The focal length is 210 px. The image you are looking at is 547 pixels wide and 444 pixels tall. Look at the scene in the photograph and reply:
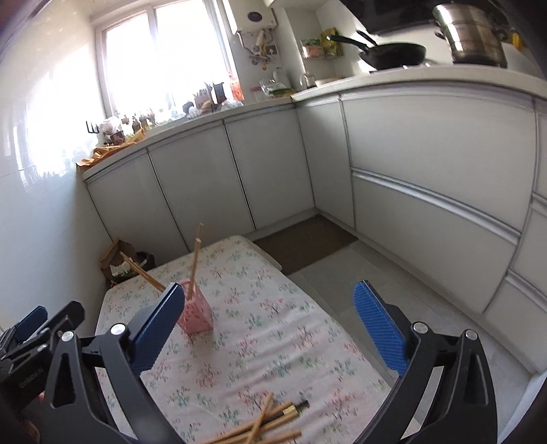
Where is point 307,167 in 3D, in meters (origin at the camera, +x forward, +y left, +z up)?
(1.190, -0.225, 0.343)

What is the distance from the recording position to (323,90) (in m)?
0.724

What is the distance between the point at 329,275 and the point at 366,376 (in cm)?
66.4

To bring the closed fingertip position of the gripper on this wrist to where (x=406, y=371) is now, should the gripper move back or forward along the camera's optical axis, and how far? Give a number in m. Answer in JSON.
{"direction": "back", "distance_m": 0.086}

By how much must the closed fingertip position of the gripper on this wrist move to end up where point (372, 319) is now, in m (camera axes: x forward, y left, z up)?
(-0.044, -0.048, -0.008)

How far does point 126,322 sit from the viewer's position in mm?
455

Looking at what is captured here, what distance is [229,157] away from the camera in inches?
39.87

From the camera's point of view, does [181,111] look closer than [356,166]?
No

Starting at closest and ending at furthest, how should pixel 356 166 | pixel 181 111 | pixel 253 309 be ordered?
pixel 253 309 → pixel 356 166 → pixel 181 111

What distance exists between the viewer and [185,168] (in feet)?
3.121

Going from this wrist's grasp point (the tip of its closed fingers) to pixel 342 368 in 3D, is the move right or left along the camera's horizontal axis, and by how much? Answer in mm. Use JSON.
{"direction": "right", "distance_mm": 117}

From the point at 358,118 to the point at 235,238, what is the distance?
634 millimetres

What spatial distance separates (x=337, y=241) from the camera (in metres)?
1.092

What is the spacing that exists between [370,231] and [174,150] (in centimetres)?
99.0

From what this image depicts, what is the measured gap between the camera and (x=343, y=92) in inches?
25.87

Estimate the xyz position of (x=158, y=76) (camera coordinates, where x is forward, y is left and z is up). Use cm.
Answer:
(116.9, 87.6, 118.2)

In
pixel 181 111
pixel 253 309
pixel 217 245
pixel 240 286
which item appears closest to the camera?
pixel 253 309

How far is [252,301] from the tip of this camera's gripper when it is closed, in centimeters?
36.9

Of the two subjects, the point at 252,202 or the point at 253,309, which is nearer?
the point at 253,309

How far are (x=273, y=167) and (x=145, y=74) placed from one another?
133.5cm

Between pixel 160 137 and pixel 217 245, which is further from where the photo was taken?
pixel 160 137

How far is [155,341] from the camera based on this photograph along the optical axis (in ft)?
0.234

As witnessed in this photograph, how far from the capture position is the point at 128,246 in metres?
0.830

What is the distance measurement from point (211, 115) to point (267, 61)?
90.5 centimetres

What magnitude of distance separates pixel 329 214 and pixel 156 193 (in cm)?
95.5

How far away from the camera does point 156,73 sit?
1.154 meters

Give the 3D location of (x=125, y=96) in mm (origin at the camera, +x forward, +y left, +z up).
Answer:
(1132, 1140, 1025)
